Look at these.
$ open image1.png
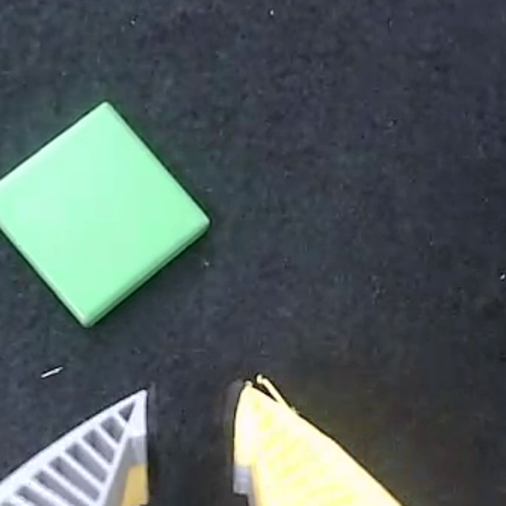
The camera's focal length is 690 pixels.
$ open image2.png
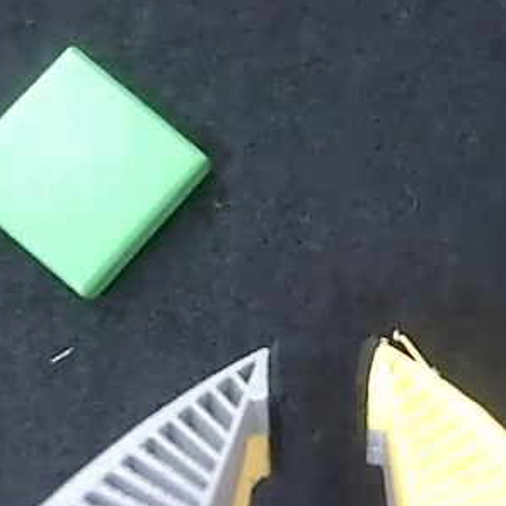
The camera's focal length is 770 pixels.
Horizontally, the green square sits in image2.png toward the left.
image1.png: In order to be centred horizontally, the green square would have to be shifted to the right.
